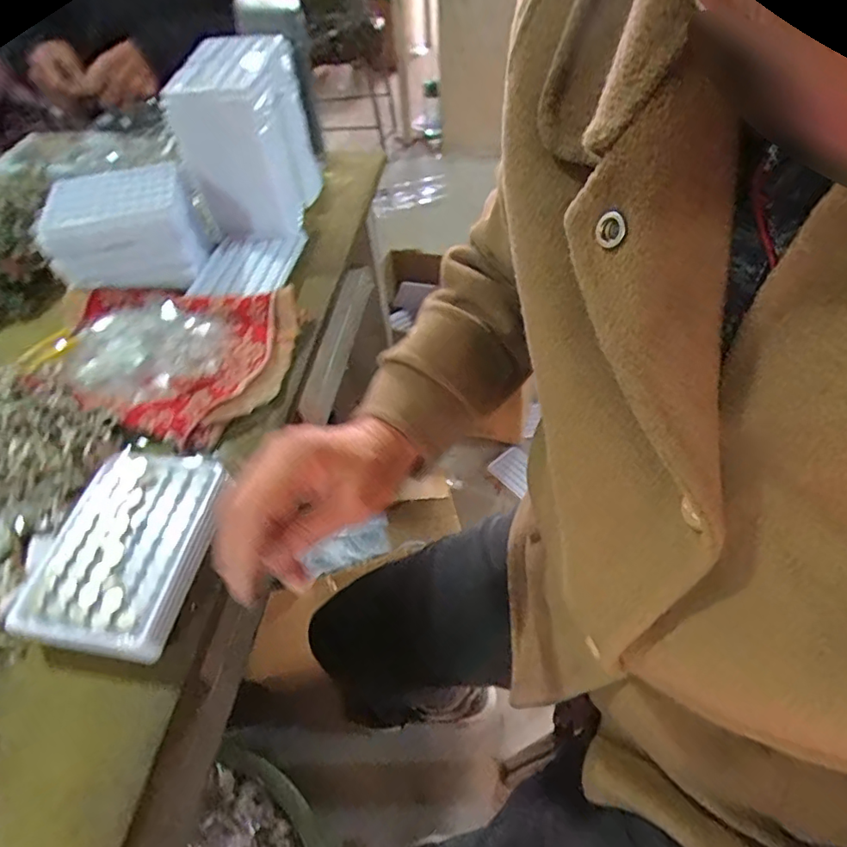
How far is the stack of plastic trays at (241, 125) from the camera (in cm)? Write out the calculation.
Edge pixels: (218, 37), (268, 239)
Actual size ≈ 22.7 cm
Size in pixels = sqrt((268 - 218)^2 + (239 - 37)^2) = 208 px
Focal length ≈ 540 px
Depth = focal length * actual size / size in pixels = 540 * 22.7 / 208 = 58.9 cm
